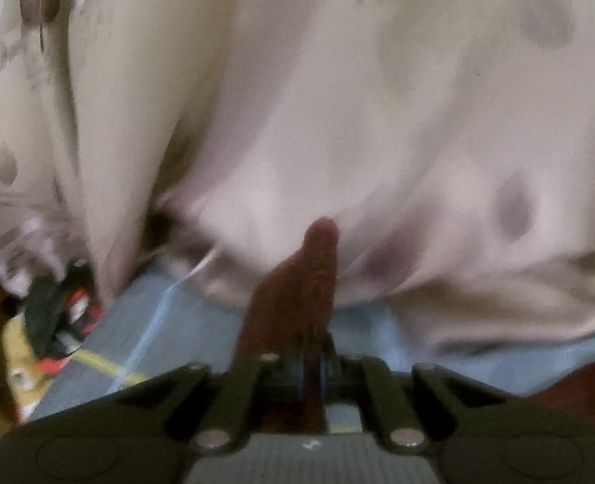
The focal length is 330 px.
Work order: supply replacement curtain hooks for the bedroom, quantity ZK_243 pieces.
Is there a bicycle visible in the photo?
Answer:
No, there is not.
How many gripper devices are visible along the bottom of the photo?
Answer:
There is one gripper device visible.
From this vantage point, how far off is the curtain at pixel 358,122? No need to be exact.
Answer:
11 inches.
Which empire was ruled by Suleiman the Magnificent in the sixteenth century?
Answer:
The Ottoman Empire
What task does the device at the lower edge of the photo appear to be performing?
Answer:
It appears to be reaching towards a hanging patterned fabric, possibly to grasp or move it.
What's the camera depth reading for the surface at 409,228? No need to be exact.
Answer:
13 inches.
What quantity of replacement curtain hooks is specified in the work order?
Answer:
ZK_243 pieces
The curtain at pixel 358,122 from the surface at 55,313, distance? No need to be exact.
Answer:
25 inches.
